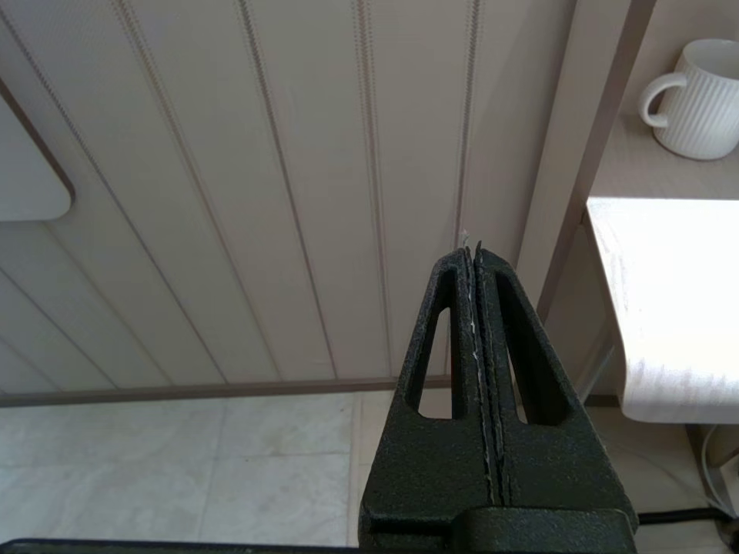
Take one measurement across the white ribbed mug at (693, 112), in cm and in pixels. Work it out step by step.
Real size ~ 13.8 cm
Edge pixels: (671, 151), (734, 41)
Size in the image = sqrt((734 - 671)**2 + (151 - 41)**2) = 127 px
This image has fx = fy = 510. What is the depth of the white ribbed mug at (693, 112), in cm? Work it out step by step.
Depth = focal length * real size / size in the image = 510 * 13.8 / 127 = 55.4 cm
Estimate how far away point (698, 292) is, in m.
0.46
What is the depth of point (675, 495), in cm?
110.4
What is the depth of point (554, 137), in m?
0.60
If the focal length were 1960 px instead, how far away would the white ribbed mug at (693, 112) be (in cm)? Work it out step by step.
Depth = focal length * real size / size in the image = 1960 * 13.8 / 127 = 213.0 cm
